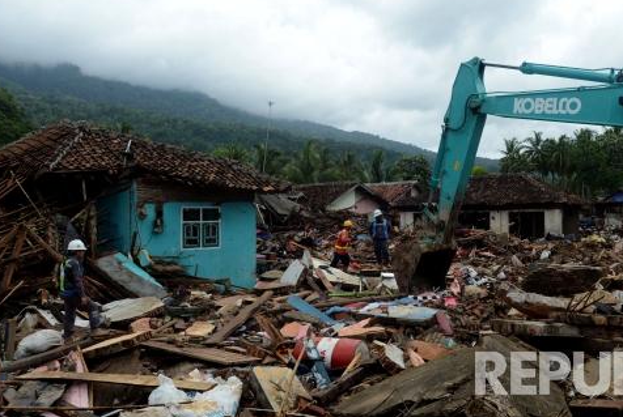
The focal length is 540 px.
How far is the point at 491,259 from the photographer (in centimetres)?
1776

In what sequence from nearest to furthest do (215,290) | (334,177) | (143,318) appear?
1. (143,318)
2. (215,290)
3. (334,177)

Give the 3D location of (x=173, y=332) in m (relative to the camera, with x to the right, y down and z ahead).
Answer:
(-1.93, 1.80, 8.31)

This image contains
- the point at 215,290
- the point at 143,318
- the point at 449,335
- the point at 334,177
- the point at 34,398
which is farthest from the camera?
the point at 334,177

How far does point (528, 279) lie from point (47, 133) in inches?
516

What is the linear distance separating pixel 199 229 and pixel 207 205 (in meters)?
0.70

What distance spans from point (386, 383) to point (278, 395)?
116cm

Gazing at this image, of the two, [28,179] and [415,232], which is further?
[28,179]

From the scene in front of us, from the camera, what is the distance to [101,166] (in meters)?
13.7

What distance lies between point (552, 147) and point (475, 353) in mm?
43634

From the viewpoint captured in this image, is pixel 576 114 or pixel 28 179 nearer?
pixel 576 114

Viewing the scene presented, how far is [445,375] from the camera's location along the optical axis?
4.25 meters

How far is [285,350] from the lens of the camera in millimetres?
7242

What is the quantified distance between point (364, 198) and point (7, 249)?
1151 inches

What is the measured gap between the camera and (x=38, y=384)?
20.5 ft

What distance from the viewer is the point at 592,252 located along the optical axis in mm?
18121

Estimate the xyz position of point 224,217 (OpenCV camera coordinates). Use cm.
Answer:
(-242, 26, 1635)

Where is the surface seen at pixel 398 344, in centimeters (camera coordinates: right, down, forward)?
(113, 174, 686)

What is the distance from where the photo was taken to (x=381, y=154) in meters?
50.1

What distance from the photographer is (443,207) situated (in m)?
8.21

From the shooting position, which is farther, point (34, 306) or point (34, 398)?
point (34, 306)

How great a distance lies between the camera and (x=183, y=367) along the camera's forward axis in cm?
676

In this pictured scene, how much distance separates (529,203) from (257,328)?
25.9 m
